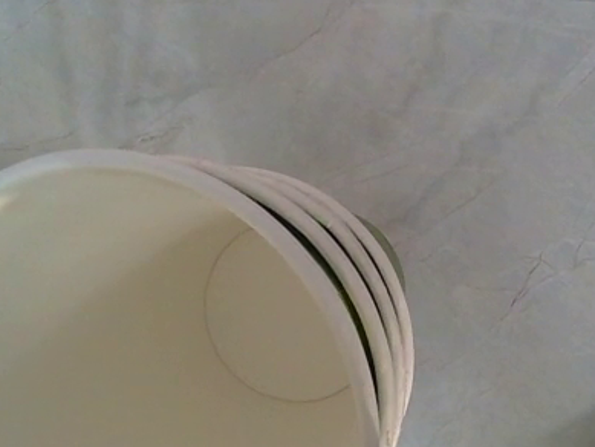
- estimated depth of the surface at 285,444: 17.3 cm.
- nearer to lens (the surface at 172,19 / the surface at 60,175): The surface at 60,175.
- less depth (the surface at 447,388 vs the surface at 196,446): The surface at 196,446.
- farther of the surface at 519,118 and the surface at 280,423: The surface at 519,118.
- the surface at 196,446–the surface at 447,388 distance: 11.9 cm.
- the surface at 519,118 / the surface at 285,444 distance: 14.9 cm.
